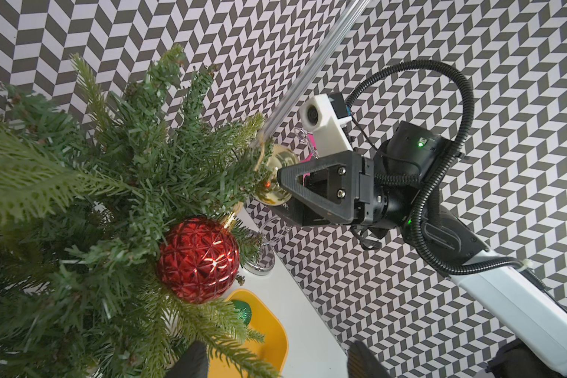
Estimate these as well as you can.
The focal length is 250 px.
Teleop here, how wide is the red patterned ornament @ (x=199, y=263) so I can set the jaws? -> Around 5.1 cm across.
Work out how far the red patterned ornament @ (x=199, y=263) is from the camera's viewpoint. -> It's roughly 14.9 cm from the lens.
